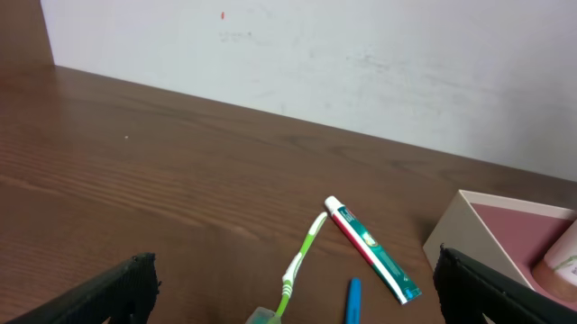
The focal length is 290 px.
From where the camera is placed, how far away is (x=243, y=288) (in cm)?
26.8

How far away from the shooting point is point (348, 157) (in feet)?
1.710

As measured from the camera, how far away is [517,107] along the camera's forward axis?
1.836 ft

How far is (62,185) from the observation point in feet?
1.089

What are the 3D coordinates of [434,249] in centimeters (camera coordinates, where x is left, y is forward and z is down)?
(-16.4, 33.3, 10.0)

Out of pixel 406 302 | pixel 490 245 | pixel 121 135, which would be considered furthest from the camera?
pixel 121 135

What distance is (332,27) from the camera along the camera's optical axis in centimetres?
52.9

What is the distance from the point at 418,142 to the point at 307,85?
0.264 meters

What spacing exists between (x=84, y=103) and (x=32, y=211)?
0.277 metres

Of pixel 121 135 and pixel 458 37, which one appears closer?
pixel 121 135

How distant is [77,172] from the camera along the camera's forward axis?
0.355 m

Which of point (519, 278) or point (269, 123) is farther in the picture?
point (269, 123)

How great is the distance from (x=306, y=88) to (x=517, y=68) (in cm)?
38.6

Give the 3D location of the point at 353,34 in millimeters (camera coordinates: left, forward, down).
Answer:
(-114, 531, -234)

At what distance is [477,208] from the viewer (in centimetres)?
31.1

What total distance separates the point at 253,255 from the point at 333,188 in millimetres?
173

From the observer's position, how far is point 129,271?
0.263 ft

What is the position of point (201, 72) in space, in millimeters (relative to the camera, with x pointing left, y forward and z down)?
(184, 599, -186)

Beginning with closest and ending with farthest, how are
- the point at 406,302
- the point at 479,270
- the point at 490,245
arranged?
the point at 479,270
the point at 490,245
the point at 406,302

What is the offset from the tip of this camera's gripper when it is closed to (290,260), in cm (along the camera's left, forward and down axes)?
(-0.1, 21.0, 6.8)

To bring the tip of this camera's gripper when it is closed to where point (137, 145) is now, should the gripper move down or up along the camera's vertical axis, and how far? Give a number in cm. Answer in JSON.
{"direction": "up", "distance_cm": 5.9}

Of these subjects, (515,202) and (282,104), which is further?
(282,104)

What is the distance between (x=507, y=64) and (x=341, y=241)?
0.466 meters

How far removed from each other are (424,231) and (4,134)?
578mm

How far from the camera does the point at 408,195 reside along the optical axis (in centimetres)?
45.3

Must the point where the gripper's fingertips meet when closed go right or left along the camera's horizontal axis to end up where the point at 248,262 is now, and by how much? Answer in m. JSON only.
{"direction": "left", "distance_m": 0.042}

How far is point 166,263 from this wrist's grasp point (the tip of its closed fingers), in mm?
222
